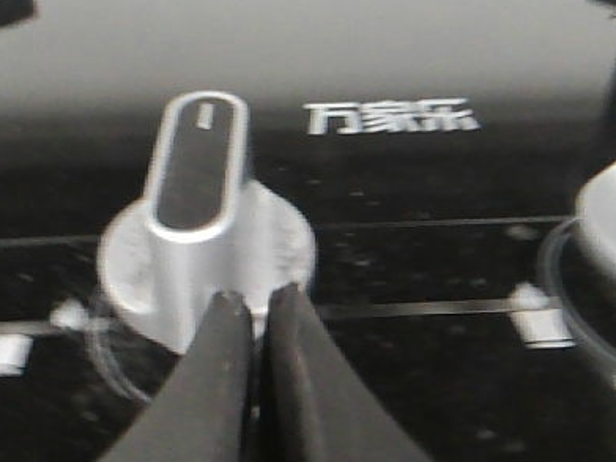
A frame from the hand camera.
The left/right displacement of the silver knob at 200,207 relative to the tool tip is 1.0 centimetres to the left.
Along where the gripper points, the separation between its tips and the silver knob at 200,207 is 2.3 centimetres.
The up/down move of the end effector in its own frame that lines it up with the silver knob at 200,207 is 1.2 centimetres up.
